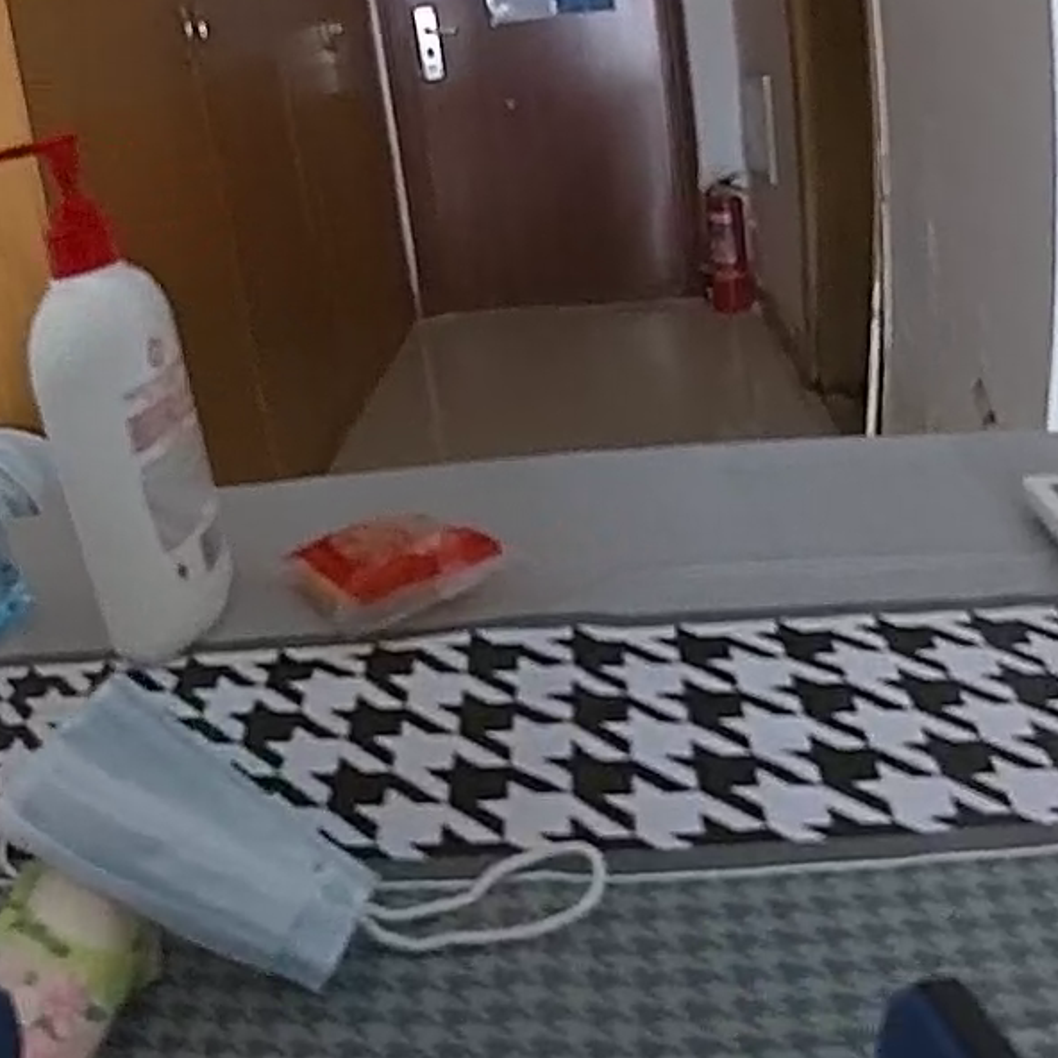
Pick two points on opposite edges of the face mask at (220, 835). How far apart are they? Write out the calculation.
True size: about 12.7 cm
Edge pixels: (19, 763), (514, 940)
Size in pixels = sqrt((514 - 19)^2 + (940 - 763)^2) = 526 px
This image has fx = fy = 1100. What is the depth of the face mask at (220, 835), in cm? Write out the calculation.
Depth = focal length * true size / size in pixels = 1100 * 12.7 / 526 = 26.6 cm
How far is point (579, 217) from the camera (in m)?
3.566
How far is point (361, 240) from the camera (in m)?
3.057
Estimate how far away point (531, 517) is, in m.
0.469
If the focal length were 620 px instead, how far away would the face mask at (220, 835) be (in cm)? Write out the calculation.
Depth = focal length * true size / size in pixels = 620 * 12.7 / 526 = 15.0 cm
